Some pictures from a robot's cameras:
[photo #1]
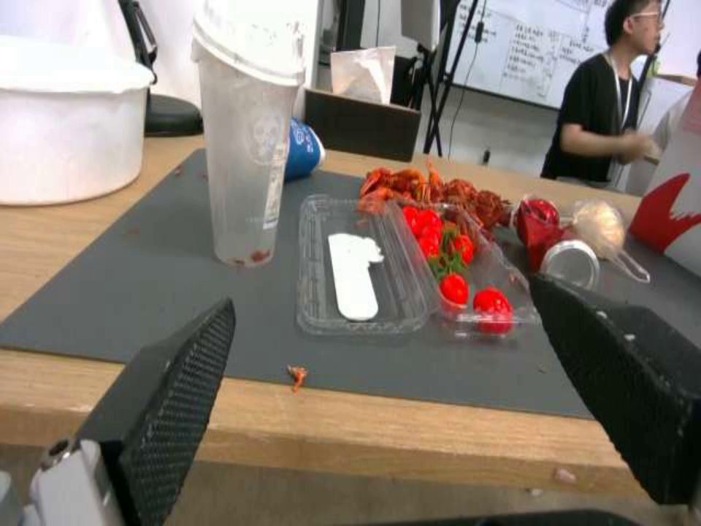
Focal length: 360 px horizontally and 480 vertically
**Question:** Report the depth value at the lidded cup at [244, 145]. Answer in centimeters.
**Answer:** I'd say 28.1cm.

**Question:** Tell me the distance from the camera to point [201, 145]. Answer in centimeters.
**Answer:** Close to 58.0cm.

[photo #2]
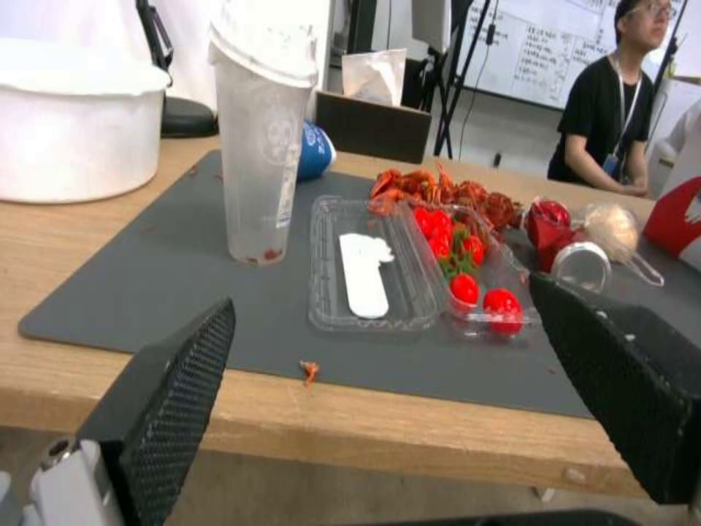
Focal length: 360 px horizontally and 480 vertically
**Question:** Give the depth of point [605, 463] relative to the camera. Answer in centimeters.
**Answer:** Looks like 22.6cm.

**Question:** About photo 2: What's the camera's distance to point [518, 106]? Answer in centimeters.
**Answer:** 264.0cm.

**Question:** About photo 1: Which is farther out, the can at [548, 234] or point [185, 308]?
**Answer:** The can at [548, 234].

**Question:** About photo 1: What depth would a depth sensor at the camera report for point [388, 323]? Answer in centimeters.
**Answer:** It's about 27.8cm away.

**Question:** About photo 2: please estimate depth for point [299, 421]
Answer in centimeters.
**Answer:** 21.1cm.

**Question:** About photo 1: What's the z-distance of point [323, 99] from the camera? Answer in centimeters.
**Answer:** It's about 66.2cm away.

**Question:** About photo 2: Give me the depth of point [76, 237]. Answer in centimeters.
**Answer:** 32.1cm, roughly.

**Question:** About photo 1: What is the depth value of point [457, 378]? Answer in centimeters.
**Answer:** Approximately 26.3cm.

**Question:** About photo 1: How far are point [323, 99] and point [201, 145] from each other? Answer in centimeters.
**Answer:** Somewhere around 22.7cm.

